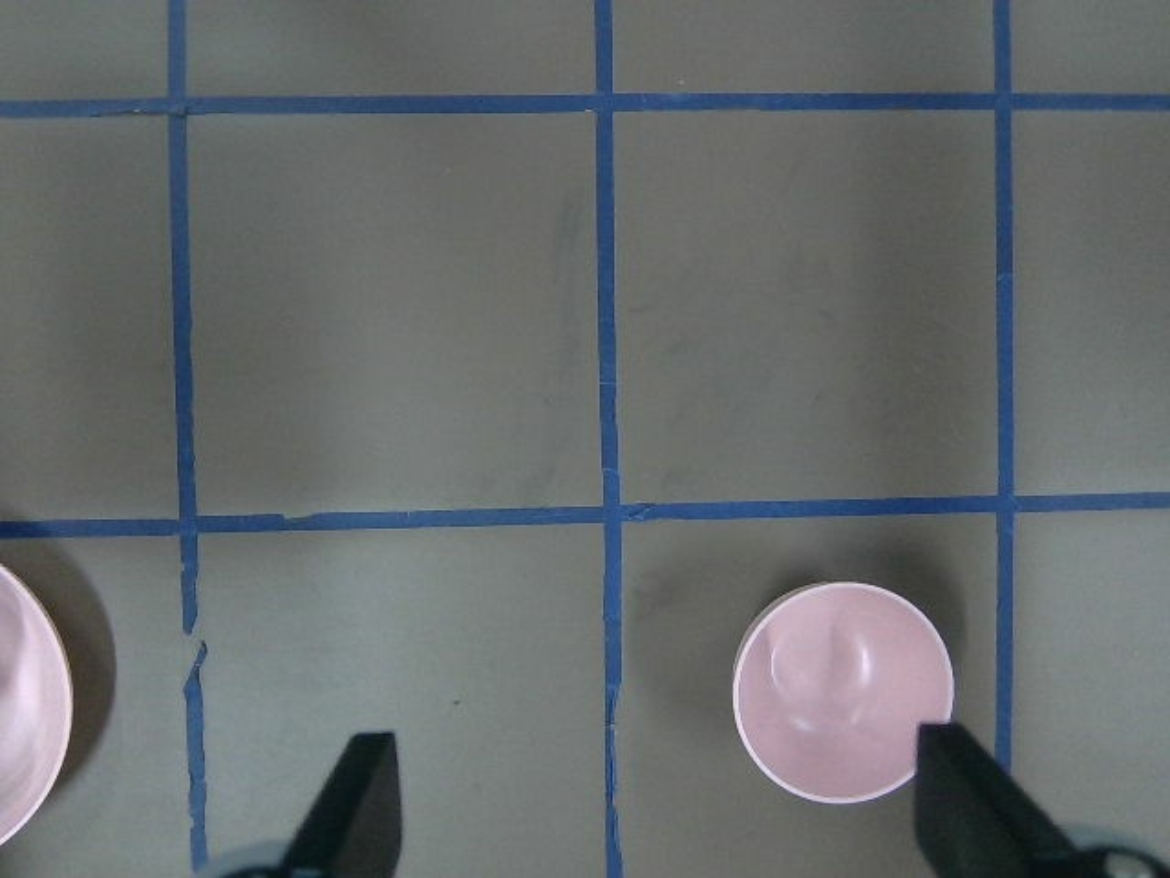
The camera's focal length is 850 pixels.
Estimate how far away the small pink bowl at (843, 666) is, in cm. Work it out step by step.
Actual size ≈ 11.8 cm
Edge pixels: (843, 582), (843, 802)
Apparent size = 802 − 582 = 220 px
Depth = focal length × actual size / apparent size = 850 × 11.8 / 220 = 45.6 cm
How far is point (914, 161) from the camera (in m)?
0.493
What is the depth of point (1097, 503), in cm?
50.8
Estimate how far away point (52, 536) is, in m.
0.482
